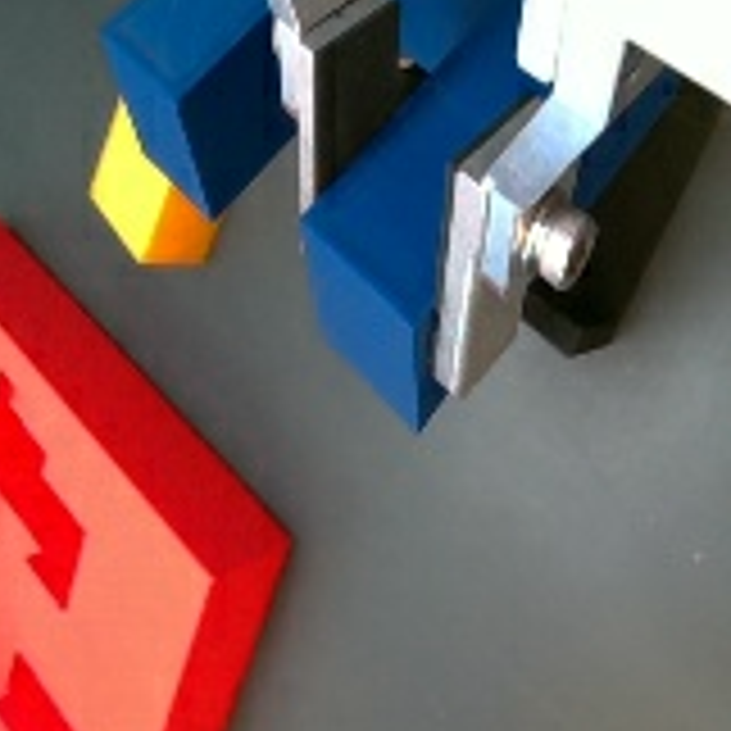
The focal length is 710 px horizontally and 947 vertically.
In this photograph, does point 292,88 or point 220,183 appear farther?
point 220,183

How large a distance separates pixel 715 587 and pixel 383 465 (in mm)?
121

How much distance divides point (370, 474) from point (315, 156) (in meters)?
0.15

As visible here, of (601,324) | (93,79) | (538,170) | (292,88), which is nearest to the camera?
(538,170)

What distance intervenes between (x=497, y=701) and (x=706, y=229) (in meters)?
0.14

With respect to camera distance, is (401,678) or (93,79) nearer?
(401,678)

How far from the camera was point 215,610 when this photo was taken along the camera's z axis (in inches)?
10.64

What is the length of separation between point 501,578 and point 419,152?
0.14 meters

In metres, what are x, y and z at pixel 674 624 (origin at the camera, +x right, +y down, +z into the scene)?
(0.101, 0.063, 0.229)

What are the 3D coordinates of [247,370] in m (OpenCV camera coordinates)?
(-0.052, 0.002, 0.313)

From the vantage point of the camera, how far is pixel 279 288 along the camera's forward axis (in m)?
0.30

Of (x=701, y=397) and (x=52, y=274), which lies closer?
(x=701, y=397)

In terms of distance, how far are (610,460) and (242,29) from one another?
0.15 metres

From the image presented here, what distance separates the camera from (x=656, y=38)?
7.4 cm

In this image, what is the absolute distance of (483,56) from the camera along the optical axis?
0.556 feet

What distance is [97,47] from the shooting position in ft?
1.15

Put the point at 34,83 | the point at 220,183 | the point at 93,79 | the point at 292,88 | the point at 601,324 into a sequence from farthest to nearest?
the point at 34,83 > the point at 93,79 > the point at 601,324 > the point at 220,183 > the point at 292,88

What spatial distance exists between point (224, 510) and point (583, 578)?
143 millimetres

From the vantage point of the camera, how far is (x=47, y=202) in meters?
0.38

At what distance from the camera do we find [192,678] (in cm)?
27.8

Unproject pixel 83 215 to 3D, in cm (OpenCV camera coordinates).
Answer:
(-14.2, -5.7, 36.2)

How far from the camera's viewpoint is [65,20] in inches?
14.20

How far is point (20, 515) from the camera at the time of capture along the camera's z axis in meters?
0.34
